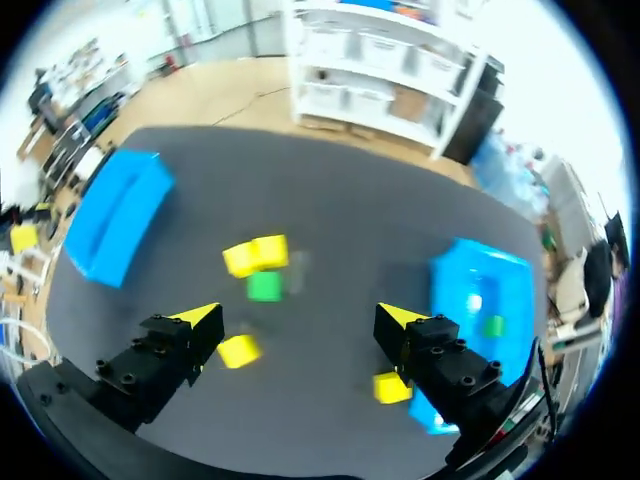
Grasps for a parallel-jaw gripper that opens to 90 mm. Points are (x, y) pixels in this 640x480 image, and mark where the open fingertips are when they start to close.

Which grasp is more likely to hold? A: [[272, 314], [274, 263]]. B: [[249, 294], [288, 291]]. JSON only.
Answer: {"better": "B", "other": "blocked"}

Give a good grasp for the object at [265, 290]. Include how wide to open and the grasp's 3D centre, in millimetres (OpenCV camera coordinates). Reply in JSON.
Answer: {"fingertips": [[246, 288], [290, 288]], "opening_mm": 53, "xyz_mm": [-46, 64, 240]}

